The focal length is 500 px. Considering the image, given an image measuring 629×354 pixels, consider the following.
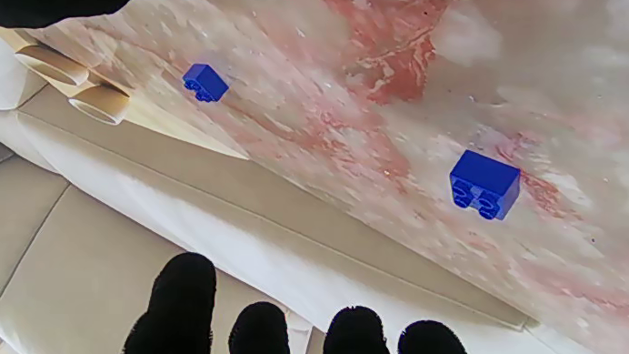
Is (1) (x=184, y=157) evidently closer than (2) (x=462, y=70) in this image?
No

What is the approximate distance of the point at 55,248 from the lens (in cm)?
62.9

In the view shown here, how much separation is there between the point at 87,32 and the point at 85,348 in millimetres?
380

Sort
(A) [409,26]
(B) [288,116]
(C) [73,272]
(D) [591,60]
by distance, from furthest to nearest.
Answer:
(C) [73,272], (B) [288,116], (A) [409,26], (D) [591,60]

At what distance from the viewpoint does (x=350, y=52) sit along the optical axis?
0.951 ft

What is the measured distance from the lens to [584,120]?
0.24m

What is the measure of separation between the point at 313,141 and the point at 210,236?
210 millimetres

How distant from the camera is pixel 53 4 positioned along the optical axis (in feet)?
0.88

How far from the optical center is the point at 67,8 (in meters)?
0.28

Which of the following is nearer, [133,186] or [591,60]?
[591,60]

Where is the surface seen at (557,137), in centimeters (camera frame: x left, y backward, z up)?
(-10.9, -25.6, 1.7)

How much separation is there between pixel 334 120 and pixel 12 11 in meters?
0.22

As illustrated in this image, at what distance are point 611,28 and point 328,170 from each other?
0.29m

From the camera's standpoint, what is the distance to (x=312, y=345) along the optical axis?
0.53 m

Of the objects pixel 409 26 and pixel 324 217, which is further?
pixel 324 217

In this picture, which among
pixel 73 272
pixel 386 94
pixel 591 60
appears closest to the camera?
pixel 591 60

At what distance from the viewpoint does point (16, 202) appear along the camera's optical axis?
0.68 meters

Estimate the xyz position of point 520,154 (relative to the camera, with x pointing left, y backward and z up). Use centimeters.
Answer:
(-10.3, -28.3, 1.1)

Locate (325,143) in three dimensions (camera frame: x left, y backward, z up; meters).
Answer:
(-0.007, -0.420, 0.027)

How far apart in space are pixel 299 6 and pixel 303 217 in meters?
0.31

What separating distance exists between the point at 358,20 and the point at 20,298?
23.23 inches

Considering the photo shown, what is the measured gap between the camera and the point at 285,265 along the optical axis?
1.776 feet

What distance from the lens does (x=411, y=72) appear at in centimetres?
27.4
